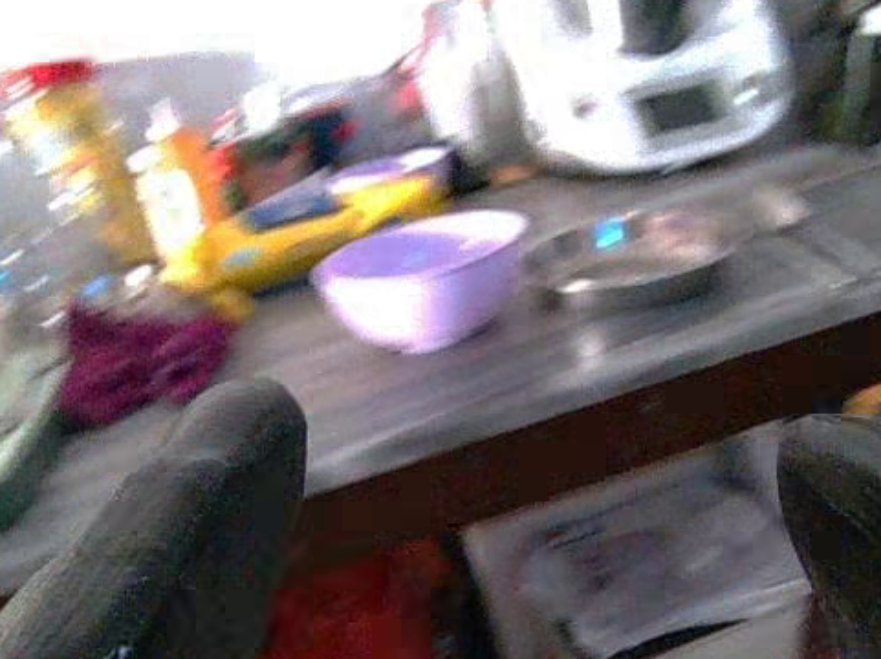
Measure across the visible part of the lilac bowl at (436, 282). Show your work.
Real size ~ 12.3 cm
Endpoints: (333, 311), (519, 260)
Size in pixels = sqrt((519 - 333)**2 + (311 - 260)**2) = 193 px
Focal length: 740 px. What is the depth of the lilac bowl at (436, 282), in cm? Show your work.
Distance from the camera = focal length * real size / size in pixels = 740 * 12.3 / 193 = 47.2 cm
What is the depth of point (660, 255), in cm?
55.2
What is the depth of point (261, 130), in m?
0.845
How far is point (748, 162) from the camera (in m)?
0.795
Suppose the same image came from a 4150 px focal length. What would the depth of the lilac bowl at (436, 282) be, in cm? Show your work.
Distance from the camera = focal length * real size / size in pixels = 4150 * 12.3 / 193 = 264.5 cm
